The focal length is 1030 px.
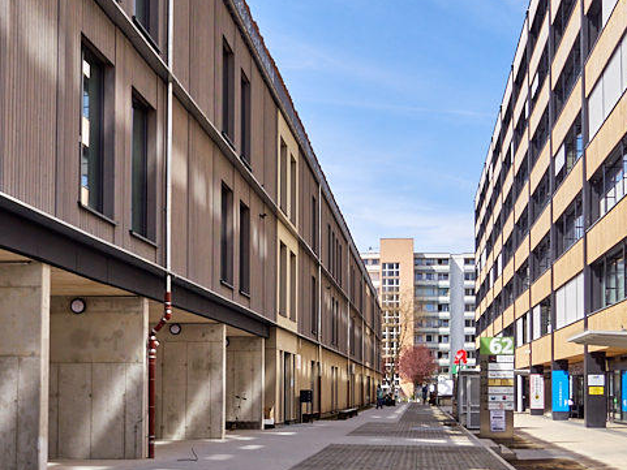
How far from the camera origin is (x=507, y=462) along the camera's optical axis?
19.6 metres

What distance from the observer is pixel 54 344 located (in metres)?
20.4

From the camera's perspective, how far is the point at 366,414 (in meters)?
63.3

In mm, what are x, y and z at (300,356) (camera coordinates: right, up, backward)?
(-543, -5181, -43442)

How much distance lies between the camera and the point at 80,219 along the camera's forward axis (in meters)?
16.4

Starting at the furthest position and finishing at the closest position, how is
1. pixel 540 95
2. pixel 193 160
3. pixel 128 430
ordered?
pixel 540 95 → pixel 193 160 → pixel 128 430

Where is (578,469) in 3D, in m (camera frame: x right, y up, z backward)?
(4.87, -4.32, -18.41)

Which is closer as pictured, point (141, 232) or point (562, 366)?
point (141, 232)

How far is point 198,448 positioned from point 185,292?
371 centimetres

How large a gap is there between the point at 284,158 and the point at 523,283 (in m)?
26.5

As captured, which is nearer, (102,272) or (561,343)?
(102,272)

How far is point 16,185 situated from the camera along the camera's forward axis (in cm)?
1419

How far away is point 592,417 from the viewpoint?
1490 inches

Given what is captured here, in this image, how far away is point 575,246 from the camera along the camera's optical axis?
4146cm

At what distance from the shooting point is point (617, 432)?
33176 millimetres

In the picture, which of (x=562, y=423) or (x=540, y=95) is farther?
(x=540, y=95)

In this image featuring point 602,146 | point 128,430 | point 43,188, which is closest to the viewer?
point 43,188

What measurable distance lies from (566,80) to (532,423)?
15.3m

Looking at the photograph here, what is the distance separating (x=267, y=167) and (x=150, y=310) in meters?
14.6

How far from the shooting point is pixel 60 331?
20.4 m

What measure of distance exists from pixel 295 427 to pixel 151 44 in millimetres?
20070

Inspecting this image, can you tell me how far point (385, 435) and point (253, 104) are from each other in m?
11.2

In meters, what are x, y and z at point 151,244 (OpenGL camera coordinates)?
(-3.16, -0.20, -20.30)
